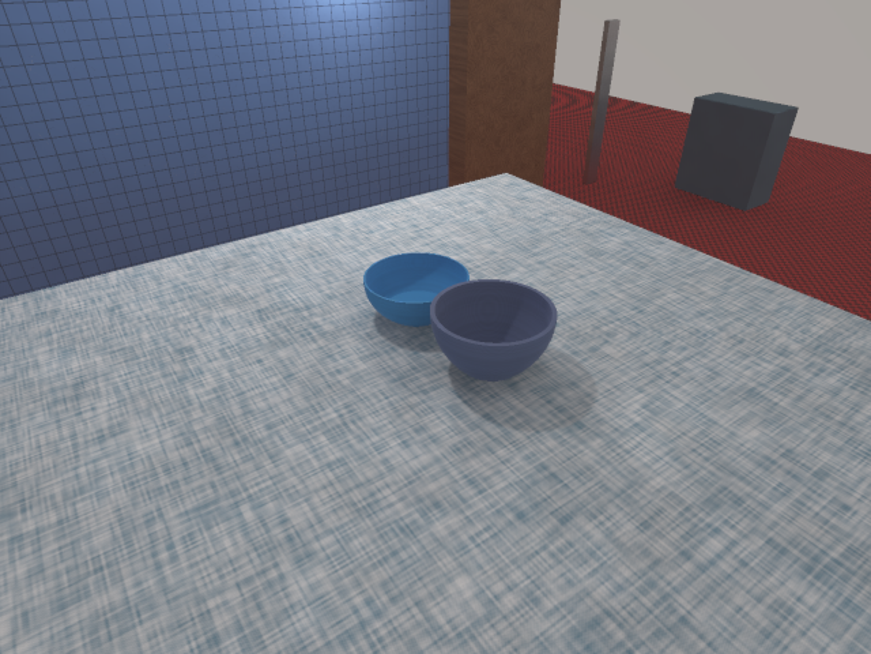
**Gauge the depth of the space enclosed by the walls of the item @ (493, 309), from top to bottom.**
6cm.

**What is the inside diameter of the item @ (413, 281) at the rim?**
11cm.

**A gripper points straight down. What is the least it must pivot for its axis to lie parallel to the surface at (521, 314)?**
22 deg.

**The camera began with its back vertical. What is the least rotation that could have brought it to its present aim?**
33 deg.

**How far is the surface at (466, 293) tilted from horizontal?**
83 deg.

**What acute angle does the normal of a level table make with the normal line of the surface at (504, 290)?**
83 deg.

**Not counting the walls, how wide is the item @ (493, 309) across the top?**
11cm.

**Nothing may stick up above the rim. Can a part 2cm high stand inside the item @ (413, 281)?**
Yes.

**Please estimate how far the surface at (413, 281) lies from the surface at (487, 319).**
13cm.

